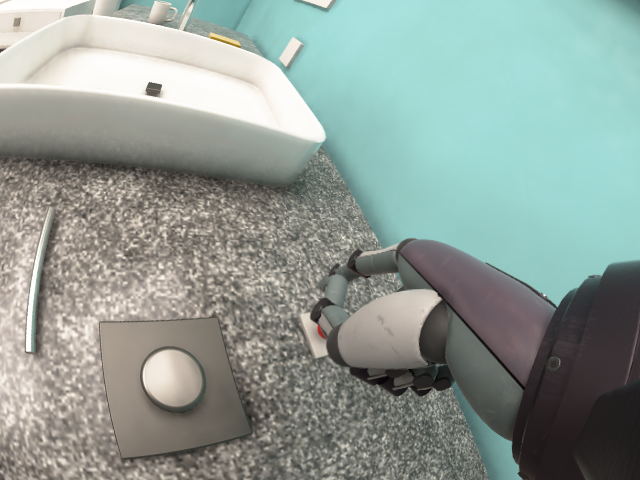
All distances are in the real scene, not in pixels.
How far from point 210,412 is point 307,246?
0.223 m

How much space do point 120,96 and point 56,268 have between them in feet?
0.536

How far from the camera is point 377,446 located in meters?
0.201

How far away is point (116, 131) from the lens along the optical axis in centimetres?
19.7

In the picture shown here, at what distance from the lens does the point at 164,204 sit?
243 mm

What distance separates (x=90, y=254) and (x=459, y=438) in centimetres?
47.4

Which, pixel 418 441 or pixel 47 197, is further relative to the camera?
pixel 418 441

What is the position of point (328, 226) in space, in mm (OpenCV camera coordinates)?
(12, -20, 382)

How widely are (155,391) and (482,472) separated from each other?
43.6 cm

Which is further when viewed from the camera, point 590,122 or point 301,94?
point 301,94

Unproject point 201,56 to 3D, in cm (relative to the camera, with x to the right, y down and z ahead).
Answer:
(-26.0, -40.2, 44.1)

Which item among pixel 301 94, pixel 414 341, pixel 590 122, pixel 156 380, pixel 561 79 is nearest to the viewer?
pixel 414 341

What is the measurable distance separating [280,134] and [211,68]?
378 mm

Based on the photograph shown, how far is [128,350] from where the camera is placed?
0.462 feet

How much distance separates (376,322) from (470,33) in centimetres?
51.6

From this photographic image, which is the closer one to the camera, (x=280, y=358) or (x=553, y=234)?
(x=280, y=358)

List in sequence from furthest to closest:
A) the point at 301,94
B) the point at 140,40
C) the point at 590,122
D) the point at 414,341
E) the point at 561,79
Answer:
the point at 301,94 > the point at 140,40 > the point at 561,79 > the point at 590,122 > the point at 414,341

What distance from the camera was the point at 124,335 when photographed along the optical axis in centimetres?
14.5

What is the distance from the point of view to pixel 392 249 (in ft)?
0.451

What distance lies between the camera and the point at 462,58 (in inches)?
13.14

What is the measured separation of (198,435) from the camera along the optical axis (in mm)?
132

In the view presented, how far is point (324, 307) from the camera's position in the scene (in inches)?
5.97

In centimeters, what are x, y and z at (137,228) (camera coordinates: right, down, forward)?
(-17.2, -1.1, 20.8)
